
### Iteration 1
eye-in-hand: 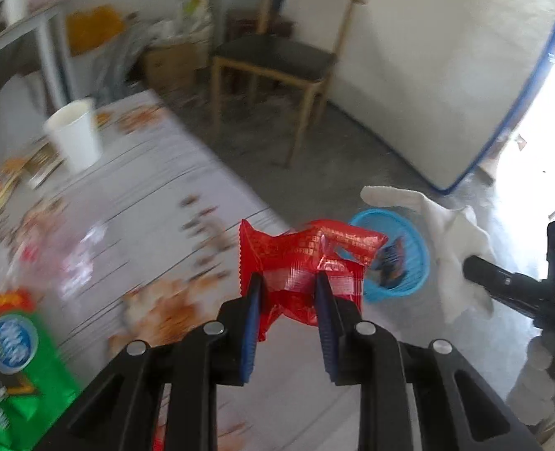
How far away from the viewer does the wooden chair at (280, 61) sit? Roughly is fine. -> 70 centimetres.

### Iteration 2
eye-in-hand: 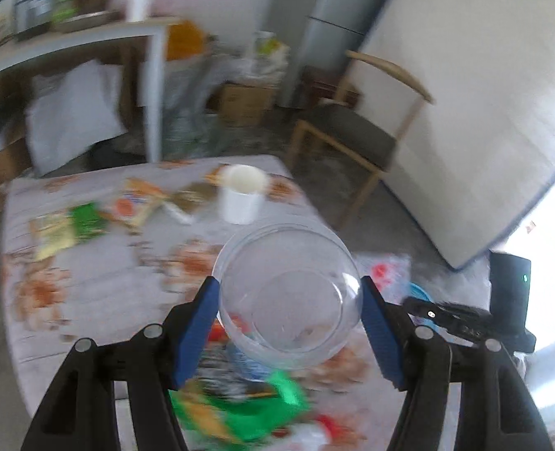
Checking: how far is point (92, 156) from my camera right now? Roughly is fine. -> 100 centimetres.
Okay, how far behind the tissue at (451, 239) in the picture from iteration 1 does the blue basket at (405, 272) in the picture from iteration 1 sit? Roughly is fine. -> 47 centimetres.
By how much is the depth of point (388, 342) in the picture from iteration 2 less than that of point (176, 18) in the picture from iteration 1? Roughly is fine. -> 117 centimetres.
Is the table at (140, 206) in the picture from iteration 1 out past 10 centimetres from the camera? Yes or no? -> Yes.
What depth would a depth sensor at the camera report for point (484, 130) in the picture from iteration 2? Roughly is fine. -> 88 centimetres.
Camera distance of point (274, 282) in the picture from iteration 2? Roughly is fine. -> 12 centimetres.
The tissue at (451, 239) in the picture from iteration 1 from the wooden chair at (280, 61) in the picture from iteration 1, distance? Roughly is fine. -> 78 centimetres.
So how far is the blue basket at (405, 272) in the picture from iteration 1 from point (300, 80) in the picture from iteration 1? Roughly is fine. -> 63 centimetres.
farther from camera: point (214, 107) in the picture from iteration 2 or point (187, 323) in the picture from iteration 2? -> Point (214, 107) in the picture from iteration 2.
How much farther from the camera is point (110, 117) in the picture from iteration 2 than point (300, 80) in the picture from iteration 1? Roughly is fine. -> 35 centimetres.
